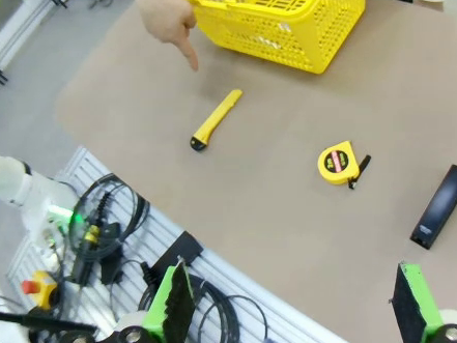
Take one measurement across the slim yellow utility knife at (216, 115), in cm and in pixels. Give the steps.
Actual size ≈ 14.4 cm
Edges: (194, 148), (235, 89)
Apparent size = √((235 − 194)² + (148 − 89)²) = 72 px
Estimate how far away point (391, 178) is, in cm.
55.6
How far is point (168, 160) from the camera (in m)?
0.79
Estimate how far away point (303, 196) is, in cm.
61.1
